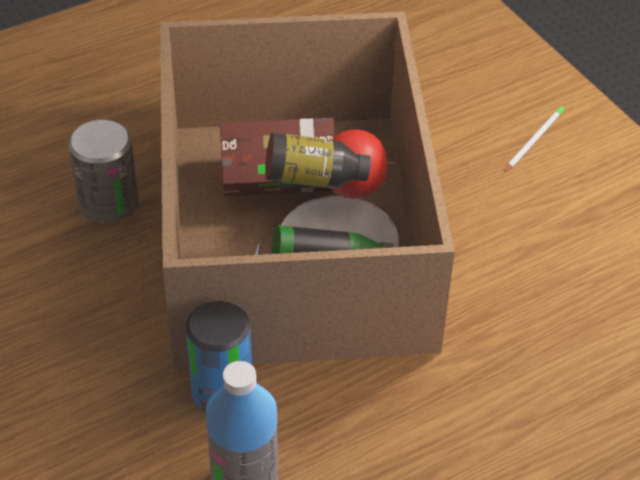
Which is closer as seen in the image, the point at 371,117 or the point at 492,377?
the point at 492,377

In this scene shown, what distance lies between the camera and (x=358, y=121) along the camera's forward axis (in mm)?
1768

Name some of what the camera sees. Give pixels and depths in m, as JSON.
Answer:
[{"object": "bottle", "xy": [313, 161], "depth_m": 1.479}]

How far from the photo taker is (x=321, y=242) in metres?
1.504

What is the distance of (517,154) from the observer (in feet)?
5.657

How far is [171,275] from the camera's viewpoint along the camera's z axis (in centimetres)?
137.6

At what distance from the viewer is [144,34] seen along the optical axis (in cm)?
188.8

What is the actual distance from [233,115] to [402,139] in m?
0.232

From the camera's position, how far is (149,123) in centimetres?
176.3

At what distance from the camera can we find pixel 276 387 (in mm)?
1477

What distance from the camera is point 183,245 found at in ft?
5.293

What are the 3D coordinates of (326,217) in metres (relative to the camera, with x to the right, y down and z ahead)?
(0.008, -0.027, 1.632)

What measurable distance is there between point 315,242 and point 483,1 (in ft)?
2.028

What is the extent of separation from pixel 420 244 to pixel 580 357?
0.729ft

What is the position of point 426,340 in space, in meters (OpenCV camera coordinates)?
(0.118, 0.112, 1.493)

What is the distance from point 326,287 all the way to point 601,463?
0.344m

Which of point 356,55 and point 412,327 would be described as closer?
point 412,327

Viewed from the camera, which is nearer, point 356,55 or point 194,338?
point 194,338
